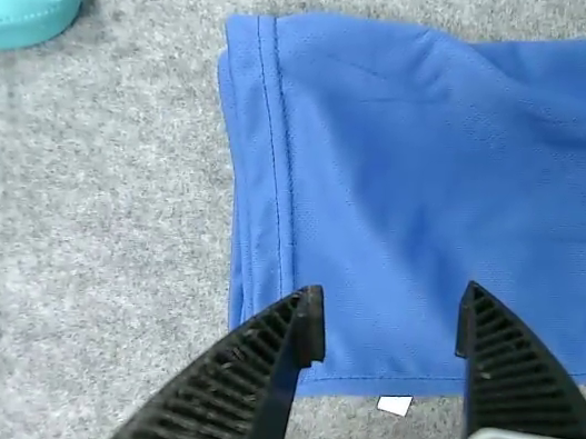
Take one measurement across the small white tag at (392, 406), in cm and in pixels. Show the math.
True span ≈ 1.4 cm
Endpoints: (377, 406), (409, 406)
Span in the image = 409 − 377 = 32 px
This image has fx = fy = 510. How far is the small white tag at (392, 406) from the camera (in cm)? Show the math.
Distance = focal length × true span / span in the image = 510 × 1.4 / 32 = 22.3 cm
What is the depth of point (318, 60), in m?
0.202
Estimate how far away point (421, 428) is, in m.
0.227
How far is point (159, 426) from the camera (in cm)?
8.2
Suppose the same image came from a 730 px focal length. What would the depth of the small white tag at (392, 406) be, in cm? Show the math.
Distance = focal length × true span / span in the image = 730 × 1.4 / 32 = 31.9 cm
